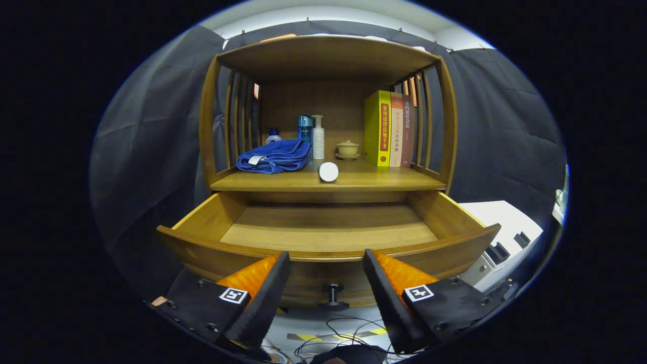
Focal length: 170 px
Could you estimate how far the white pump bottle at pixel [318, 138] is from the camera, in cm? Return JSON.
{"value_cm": 55.5}
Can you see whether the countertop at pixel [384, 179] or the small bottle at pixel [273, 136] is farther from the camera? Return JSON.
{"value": "small bottle"}
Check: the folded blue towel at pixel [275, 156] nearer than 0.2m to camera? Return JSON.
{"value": false}
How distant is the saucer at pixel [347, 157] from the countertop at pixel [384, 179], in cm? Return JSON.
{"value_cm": 23.8}
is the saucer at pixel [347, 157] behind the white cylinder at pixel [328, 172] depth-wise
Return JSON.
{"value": true}
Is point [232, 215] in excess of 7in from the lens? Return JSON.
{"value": true}
